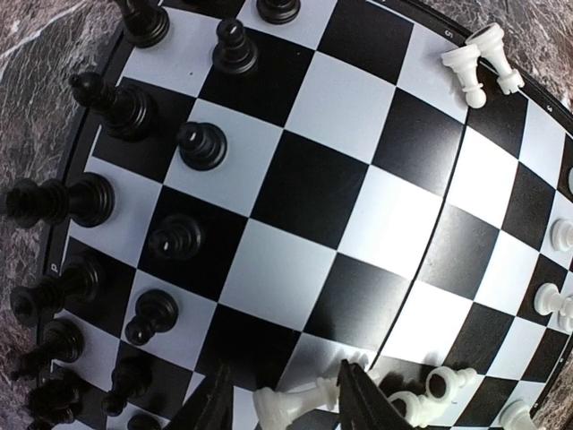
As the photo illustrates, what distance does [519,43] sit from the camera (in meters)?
0.115

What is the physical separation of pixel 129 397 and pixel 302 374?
0.068 m

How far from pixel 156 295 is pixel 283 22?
0.345ft

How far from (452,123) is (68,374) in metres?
0.189

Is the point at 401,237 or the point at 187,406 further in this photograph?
the point at 401,237

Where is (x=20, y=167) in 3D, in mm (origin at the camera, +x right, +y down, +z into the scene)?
(-126, -24, 112)

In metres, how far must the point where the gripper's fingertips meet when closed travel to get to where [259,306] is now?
0.027

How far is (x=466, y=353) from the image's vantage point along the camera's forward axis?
0.108 metres

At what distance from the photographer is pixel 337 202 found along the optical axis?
10.1cm

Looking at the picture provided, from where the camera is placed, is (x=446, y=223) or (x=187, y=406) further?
(x=446, y=223)

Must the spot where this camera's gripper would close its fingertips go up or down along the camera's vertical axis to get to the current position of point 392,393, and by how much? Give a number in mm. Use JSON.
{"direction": "down", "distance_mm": 20}

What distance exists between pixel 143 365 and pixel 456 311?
12.6cm

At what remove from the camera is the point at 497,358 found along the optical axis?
10.9cm

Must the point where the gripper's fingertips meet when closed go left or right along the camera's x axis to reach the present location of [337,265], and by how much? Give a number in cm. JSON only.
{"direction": "right", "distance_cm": 1.7}

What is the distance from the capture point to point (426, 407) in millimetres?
99

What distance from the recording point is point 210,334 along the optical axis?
0.103 meters

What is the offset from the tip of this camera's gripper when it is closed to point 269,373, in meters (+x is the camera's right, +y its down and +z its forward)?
(-0.006, 0.005, 0.013)

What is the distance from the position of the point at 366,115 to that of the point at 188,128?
60 mm

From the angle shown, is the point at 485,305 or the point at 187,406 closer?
the point at 187,406

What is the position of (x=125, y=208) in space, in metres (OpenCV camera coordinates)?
(-0.054, -0.003, 0.099)

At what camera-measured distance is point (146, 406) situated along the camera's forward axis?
0.346 feet

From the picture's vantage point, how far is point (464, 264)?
105mm

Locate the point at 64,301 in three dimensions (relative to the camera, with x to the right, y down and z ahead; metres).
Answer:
(-0.068, 0.027, 0.078)

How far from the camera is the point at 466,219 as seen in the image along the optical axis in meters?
0.103

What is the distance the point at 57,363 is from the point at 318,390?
0.374ft
